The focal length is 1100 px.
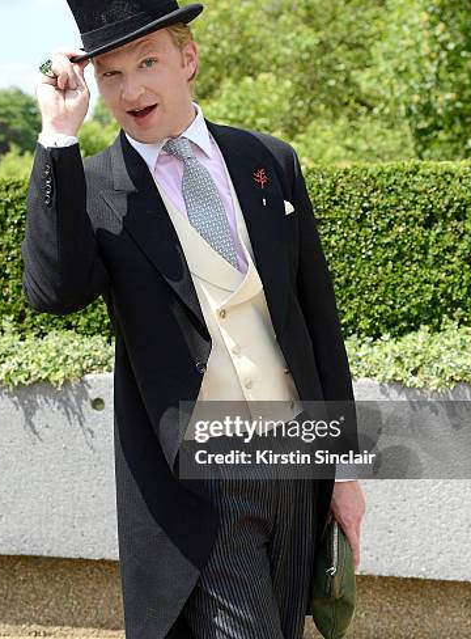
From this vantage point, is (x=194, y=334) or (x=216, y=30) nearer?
(x=194, y=334)

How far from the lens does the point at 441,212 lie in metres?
4.80

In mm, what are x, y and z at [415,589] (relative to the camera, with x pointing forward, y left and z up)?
(4632, -752, -1129)

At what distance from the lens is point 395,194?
483cm

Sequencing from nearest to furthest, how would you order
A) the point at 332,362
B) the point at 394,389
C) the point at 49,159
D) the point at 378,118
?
the point at 49,159 → the point at 332,362 → the point at 394,389 → the point at 378,118

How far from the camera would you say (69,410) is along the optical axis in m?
4.61

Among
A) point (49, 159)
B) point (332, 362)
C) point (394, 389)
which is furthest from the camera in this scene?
point (394, 389)

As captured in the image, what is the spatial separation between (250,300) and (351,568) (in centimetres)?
69

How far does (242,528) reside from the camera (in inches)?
95.1

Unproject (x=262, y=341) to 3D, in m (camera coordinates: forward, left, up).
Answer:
(2.48, -0.06, -0.05)

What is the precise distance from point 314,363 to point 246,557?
49cm

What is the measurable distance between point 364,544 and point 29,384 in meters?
1.54

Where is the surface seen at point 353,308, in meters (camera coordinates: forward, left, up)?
(4.83, -0.52, 0.05)

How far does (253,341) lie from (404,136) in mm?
8352

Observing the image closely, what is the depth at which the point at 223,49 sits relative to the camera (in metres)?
15.2

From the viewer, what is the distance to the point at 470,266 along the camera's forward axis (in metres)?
4.77

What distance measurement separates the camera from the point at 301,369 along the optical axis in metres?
2.51

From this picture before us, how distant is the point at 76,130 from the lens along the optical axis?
2.30 metres

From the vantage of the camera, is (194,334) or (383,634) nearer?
(194,334)

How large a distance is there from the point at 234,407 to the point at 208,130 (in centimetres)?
68

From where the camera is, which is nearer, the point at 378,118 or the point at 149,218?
the point at 149,218

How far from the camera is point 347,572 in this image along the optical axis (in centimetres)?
260

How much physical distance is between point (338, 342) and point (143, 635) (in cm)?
83
